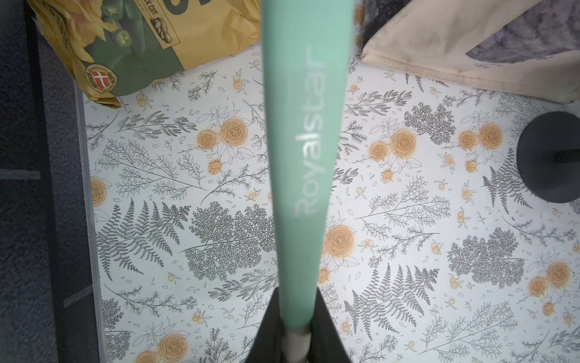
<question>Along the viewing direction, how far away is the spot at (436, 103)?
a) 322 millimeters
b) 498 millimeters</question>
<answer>a</answer>
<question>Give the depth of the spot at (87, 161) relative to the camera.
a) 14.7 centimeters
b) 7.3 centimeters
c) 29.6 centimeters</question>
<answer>c</answer>
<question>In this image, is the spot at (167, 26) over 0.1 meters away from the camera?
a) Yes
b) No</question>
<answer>a</answer>
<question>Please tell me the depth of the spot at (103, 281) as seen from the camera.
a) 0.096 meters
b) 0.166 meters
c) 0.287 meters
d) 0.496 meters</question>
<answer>c</answer>
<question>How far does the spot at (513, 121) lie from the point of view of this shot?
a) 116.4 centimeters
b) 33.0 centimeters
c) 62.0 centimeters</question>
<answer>b</answer>
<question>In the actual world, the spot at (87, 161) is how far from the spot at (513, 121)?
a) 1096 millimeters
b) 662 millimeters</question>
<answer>b</answer>
